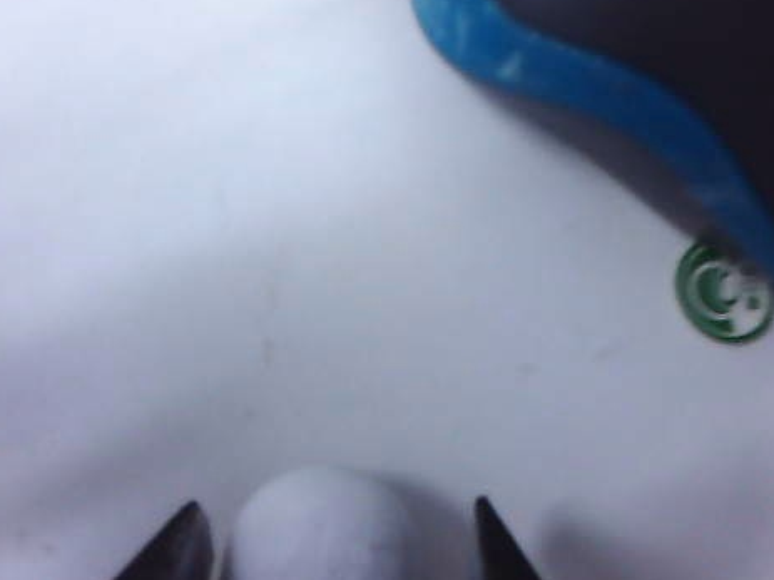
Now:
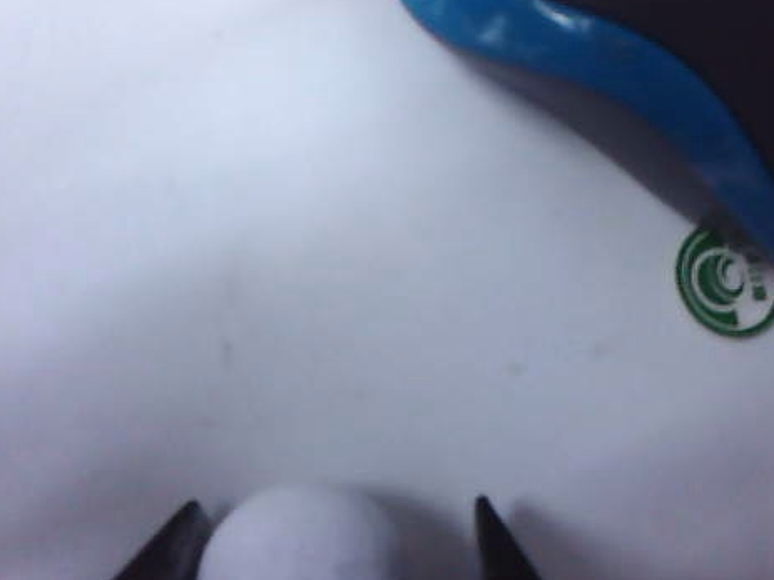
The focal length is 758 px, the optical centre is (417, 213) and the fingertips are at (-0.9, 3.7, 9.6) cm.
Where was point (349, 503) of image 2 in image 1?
[366, 487]
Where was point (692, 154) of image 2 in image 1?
[688, 177]
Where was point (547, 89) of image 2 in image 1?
[557, 117]
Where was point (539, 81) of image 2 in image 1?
[550, 109]
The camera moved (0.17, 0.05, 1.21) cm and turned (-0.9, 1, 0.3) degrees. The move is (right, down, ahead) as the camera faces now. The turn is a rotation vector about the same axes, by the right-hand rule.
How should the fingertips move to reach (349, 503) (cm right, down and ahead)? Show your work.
In image 1: (366, 487)
Lens distortion: small
With the camera's turn undone = (366, 487) rotated by (0.9, -1, -0.3) degrees = (354, 474)
Parallax in y = 474 - 503 = -29 px
Pixels from centre = 474 - 213 = 261 px
Depth = (focal length * move down - pixels from centre * move ahead) / parallax = (758 * 0.05 - 261 * 1.21) / (-29) = (37.9 - 315.81) / (-29) = -277.91 / (-29) = 9.6 cm
Right of the camera = (x - centre x) * depth / focal length = (349 - 417) * 9.6 / 758 = -0.9 cm
Down from the camera = (y - centre y) * depth / focal length = (503 - 213) * 9.6 / 758 = 3.7 cm
From the fingertips = (right, down, depth) - fingertips = (-0.9, 3.7, 9.6) - (-0.9, 3.7, 9.6) = (0.0, 0.0, 0.0) cm
Between the fingers? yes
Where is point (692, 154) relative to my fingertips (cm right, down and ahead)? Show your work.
In image 1: (688, 177)
Lens distortion: small
With the camera's turn undone = (688, 177) rotated by (0.9, -1, -0.3) degrees = (673, 164)
Parallax in x = 673 - 692 = -19 px
Pixels from centre = 673 - 417 = 256 px
Depth = (focal length * move right - pixels from centre * move ahead) / parallax = (758 * 0.17 - 256 * 1.21) / (-19) = (128.86 - 309.76) / (-19) = -180.9 / (-19) = 9.5 cm
Right of the camera = (x - centre x) * depth / focal length = (692 - 417) * 9.5 / 758 = 3.4 cm
Down from the camera = (y - centre y) * depth / focal length = (154 - 213) * 9.5 / 758 = -0.7 cm
From the fingertips = (right, down, depth) - fingertips = (3.4, -0.7, 9.5) - (-0.9, 3.7, 9.6) = (4.3, -4.4, -0.1) cm
Between the fingers? no
